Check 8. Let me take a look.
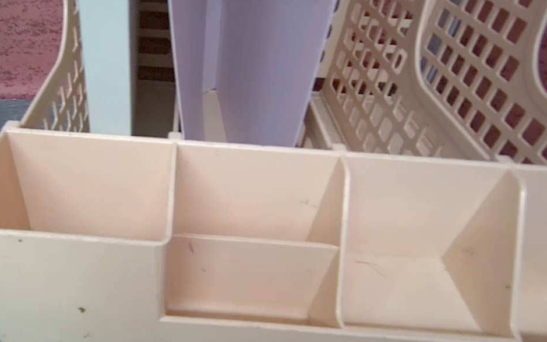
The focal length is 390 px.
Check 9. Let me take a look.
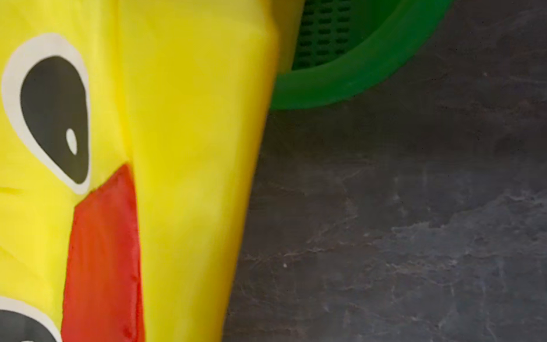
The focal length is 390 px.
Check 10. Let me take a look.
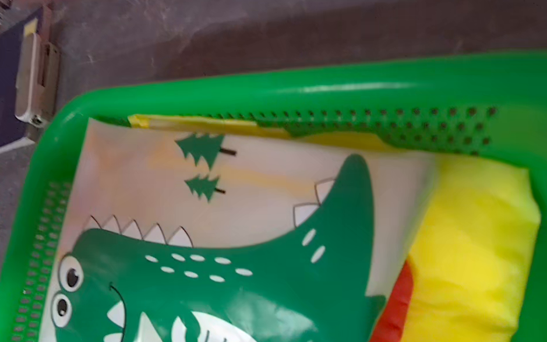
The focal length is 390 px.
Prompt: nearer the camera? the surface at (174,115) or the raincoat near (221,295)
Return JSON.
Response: {"estimate": "raincoat near (221,295)"}

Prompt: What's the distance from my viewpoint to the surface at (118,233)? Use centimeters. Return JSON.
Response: {"estimate_cm": 25.1}

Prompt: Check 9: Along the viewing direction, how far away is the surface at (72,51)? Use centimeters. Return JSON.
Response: {"estimate_cm": 11.7}

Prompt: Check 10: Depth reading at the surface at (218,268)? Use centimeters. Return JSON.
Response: {"estimate_cm": 22.5}

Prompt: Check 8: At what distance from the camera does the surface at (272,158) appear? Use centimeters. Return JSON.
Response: {"estimate_cm": 19.3}

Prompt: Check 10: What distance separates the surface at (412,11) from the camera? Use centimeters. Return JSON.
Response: {"estimate_cm": 33.4}

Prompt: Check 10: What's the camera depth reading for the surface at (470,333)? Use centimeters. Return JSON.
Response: {"estimate_cm": 22.8}

